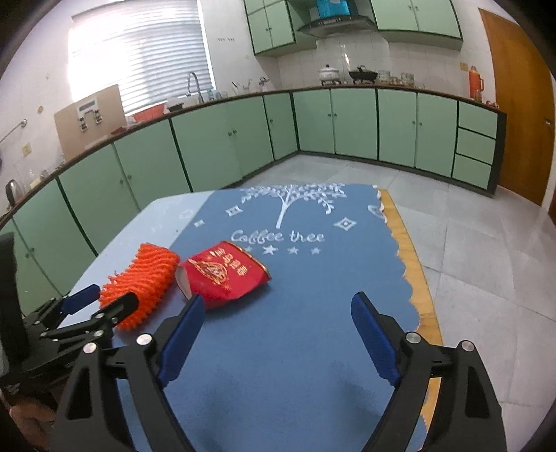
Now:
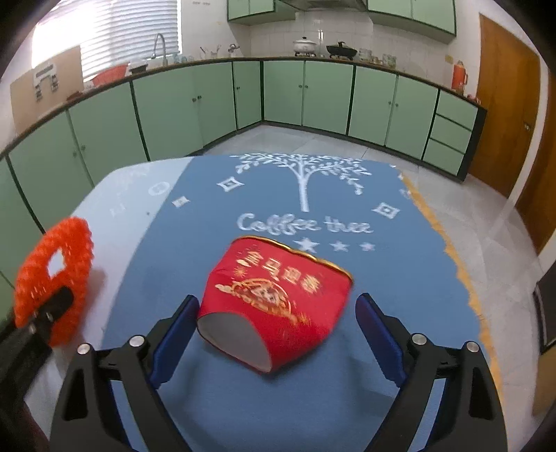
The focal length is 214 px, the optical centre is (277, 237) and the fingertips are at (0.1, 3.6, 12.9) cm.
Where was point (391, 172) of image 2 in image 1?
[370, 192]
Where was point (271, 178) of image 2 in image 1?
[263, 205]
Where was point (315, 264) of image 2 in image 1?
[249, 260]
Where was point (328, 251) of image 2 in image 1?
[284, 254]
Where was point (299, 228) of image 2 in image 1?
[268, 239]
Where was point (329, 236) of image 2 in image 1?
[288, 244]
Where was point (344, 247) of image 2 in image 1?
[296, 251]
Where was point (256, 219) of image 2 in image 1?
[243, 234]
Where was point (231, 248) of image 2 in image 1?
[212, 246]
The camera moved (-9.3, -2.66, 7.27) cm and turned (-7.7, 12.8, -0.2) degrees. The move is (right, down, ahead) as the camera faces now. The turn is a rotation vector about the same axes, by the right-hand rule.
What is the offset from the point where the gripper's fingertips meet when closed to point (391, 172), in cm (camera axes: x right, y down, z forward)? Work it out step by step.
Same point in image 1: (370, 192)
Lens distortion: too large to triangulate
Estimated depth ≈ 28.3 cm
Right of the camera ≈ 17.3 cm
Down from the camera ≈ -9.8 cm
Offset = (right, down, depth) − fingertips = (17.3, -9.8, 28.3) − (0.1, 3.6, 12.9) = (17.2, -13.4, 15.4) cm
Between the fingers? no
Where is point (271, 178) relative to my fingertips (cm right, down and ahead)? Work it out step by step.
Same point in image 1: (263, 205)
Lens distortion: small
Corrected for the turn = (263, 205) rotated by (7.7, -12.8, 0.2) degrees = (212, 173)
Disparity in x = 212 − 271 = -59 px
Pixels from centre = 212 − 277 = -65 px
Depth = (focal length × move right − pixels from centre × move ahead) ÷ disparity = (214 × (-9.3) − (-65) × 7.27) ÷ (-59) = (-1990.2 − (-472.55)) ÷ (-59) = -1517.65 ÷ (-59) = 25.7 cm
Right of the camera ≈ -0.7 cm
Down from the camera ≈ -7.3 cm
Offset = (right, down, depth) − fingertips = (-0.7, -7.3, 25.7) − (0.1, 3.6, 12.9) = (-0.8, -10.9, 12.8) cm
Between the fingers? no
